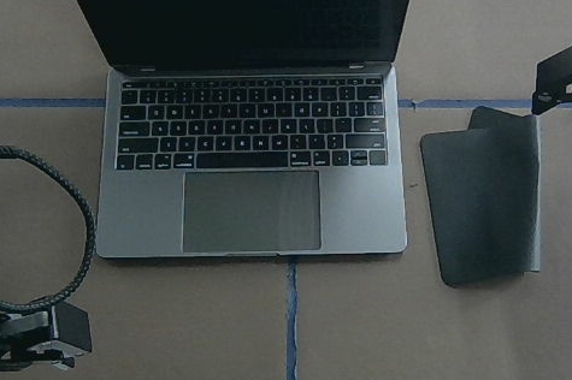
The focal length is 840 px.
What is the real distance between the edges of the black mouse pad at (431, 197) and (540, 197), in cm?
10.8
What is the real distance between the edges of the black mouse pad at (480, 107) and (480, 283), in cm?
19.3
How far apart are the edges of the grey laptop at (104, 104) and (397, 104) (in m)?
0.311
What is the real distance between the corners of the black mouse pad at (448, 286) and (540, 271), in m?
0.091
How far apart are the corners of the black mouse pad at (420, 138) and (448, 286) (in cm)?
16.3
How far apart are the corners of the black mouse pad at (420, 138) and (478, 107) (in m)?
0.071
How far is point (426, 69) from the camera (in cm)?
91.6
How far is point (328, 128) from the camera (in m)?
0.880
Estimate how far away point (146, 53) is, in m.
0.901
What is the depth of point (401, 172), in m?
0.863
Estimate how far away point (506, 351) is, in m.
0.805
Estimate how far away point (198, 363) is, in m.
0.797
